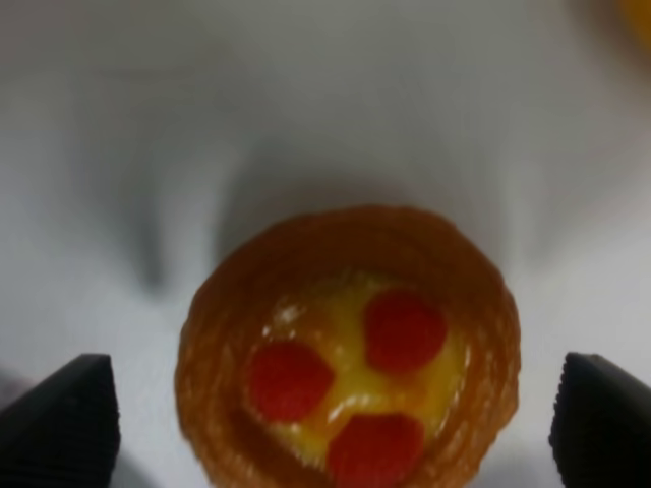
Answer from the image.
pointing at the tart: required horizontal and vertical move 0.0 centimetres to the right and 1.1 centimetres up
